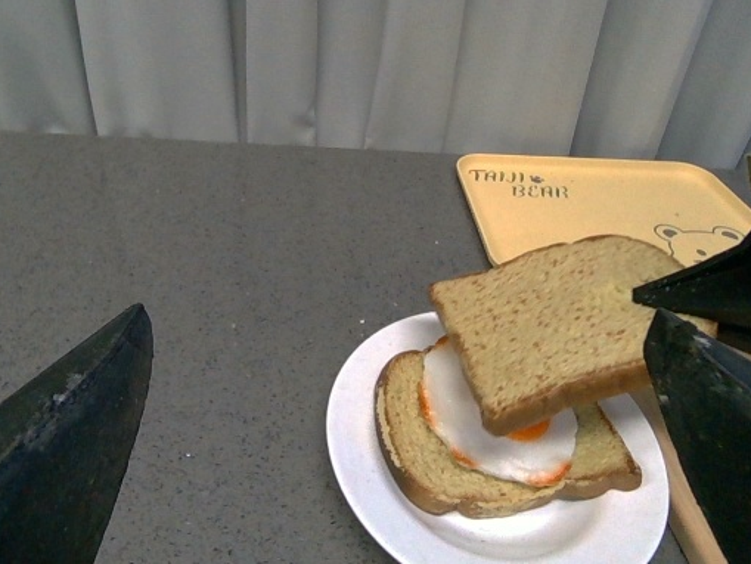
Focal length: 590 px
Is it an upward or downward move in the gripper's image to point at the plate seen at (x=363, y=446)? Down
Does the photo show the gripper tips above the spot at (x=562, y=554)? Yes
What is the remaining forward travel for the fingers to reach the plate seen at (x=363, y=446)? 15.6 cm
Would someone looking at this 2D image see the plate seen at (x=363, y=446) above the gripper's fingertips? No
